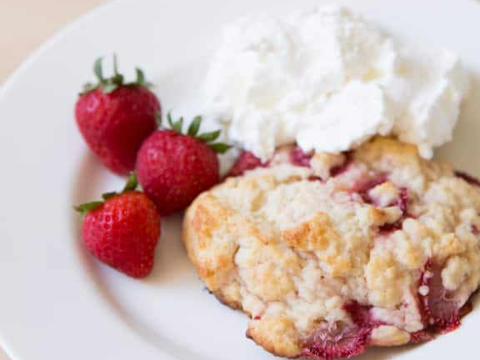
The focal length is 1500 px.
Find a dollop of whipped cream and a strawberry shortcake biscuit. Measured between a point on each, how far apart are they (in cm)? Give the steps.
Dollop of whipped cream: pixel (328, 84), depth ≈ 54.0 cm
Strawberry shortcake biscuit: pixel (340, 247), depth ≈ 50.1 cm
Offset across the image ≈ 5.4 cm
Depth offset = 54.0 - 50.1 = 3.9 cm
Total distance = √(offset across the image² + depth offset²) = √(5.4² + 3.9²) = 6.7 cm
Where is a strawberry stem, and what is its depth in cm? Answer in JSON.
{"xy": [113, 78], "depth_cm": 54.2}
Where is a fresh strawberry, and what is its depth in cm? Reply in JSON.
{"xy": [116, 117], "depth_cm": 53.7}
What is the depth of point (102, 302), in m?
0.51
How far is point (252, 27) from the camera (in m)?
0.56
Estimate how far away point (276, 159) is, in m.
0.54
